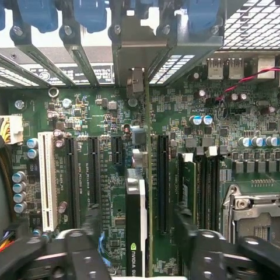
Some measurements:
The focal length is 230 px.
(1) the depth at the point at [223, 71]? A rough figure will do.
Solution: roughly 200 millimetres
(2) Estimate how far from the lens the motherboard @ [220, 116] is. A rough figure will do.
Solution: roughly 214 millimetres
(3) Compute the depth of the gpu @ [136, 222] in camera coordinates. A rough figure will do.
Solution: roughly 140 millimetres
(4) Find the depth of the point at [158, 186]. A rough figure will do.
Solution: roughly 210 millimetres
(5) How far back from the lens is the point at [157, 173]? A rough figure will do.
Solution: roughly 211 millimetres
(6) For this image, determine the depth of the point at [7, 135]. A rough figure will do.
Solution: roughly 172 millimetres
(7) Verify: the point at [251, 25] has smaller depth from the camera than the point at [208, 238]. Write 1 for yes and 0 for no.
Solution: 0
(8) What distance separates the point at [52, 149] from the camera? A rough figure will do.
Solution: roughly 197 millimetres
